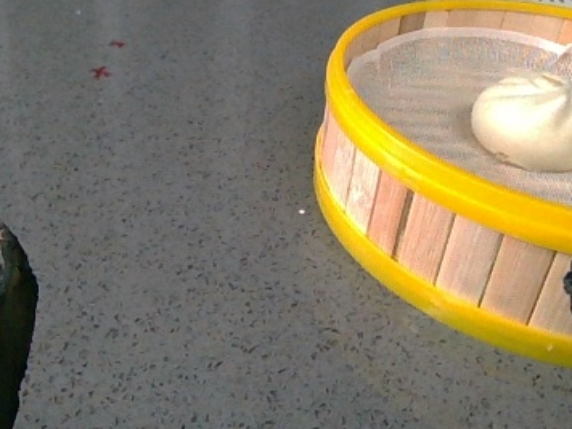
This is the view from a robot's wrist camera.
Horizontal direction the cream-white bun must be moved in the image to align with the gripper: left.
The yellow-rimmed wooden steamer basket @ (471, 249) is, relative to the gripper in this image, on the right.
Toward the yellow-rimmed wooden steamer basket @ (471, 249), the cream-white bun must move in the image in this vertical direction: down.
